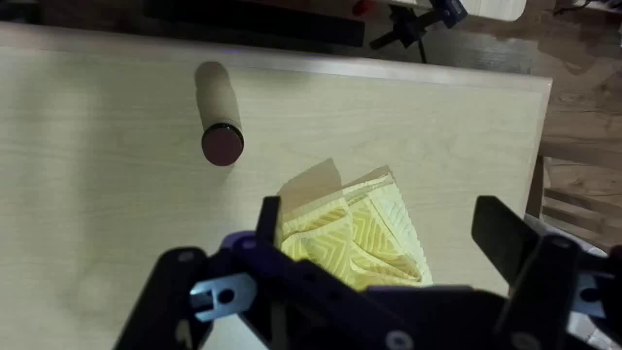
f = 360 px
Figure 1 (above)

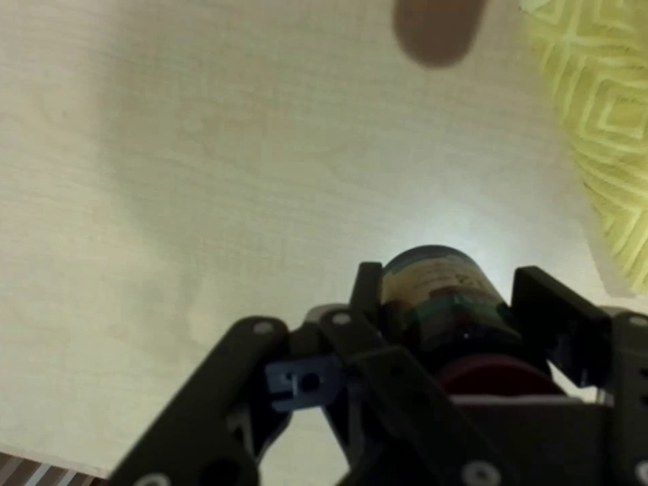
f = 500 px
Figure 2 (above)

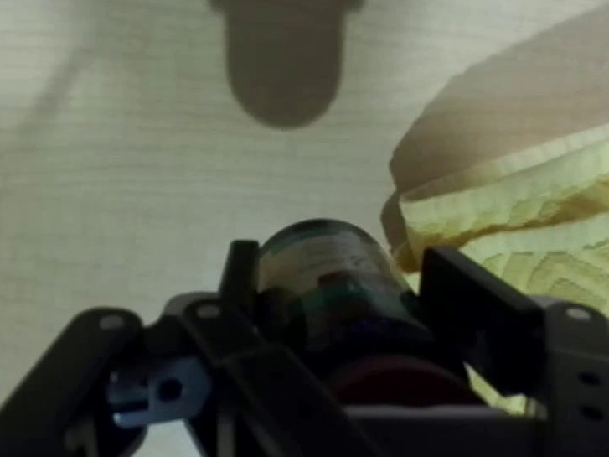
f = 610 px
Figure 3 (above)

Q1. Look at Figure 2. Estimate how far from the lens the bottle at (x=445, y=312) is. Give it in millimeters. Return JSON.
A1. {"estimate_mm": 135}

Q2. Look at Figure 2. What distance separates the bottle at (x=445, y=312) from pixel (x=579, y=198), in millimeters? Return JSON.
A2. {"estimate_mm": 234}

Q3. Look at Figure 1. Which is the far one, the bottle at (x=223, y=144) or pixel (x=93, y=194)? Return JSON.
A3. {"estimate": "pixel (x=93, y=194)"}

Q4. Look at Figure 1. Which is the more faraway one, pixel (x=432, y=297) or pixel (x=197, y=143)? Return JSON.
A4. {"estimate": "pixel (x=197, y=143)"}

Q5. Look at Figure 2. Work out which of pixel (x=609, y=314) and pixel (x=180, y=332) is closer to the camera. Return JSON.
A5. {"estimate": "pixel (x=609, y=314)"}

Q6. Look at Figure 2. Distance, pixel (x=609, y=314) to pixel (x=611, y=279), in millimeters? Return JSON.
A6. {"estimate_mm": 250}

